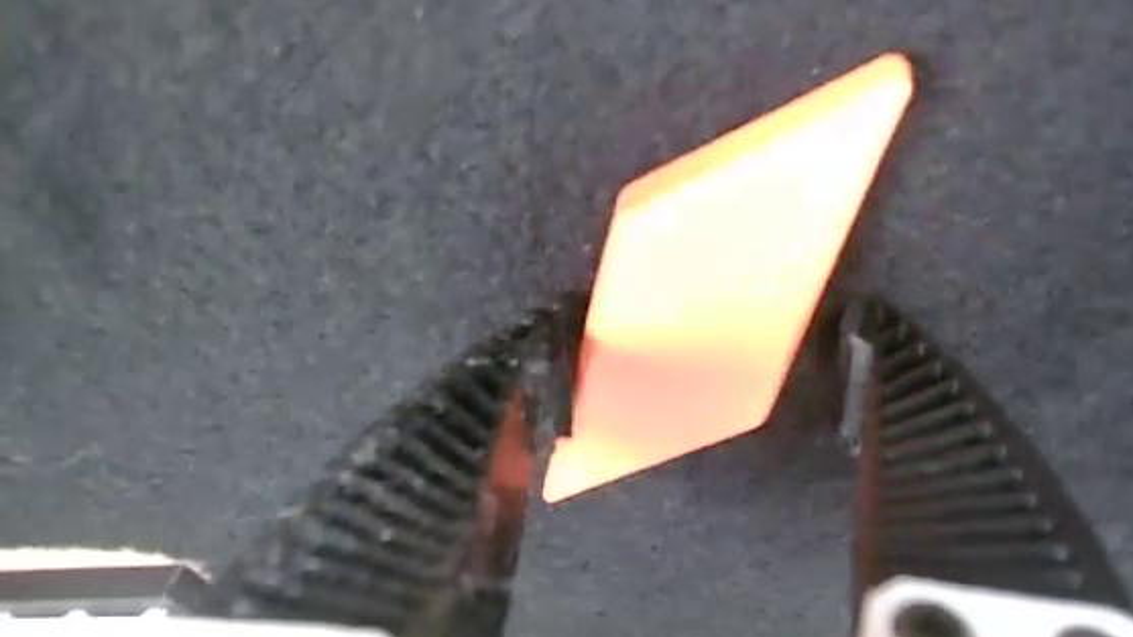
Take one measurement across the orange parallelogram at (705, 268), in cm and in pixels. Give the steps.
Real size ~ 2.7 cm
Edge pixels: (608, 225), (812, 317)
Size in the image = sqrt((812 - 608)**2 + (317 - 225)**2) = 224 px
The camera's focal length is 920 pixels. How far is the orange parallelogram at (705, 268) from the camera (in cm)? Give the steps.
Distance from the camera = focal length * real size / size in the image = 920 * 2.7 / 224 = 11.1 cm
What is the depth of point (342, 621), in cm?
8.0
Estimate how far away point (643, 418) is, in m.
0.12
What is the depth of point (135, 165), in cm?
11.4
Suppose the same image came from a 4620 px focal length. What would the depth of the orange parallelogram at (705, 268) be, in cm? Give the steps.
Distance from the camera = focal length * real size / size in the image = 4620 * 2.7 / 224 = 55.7 cm
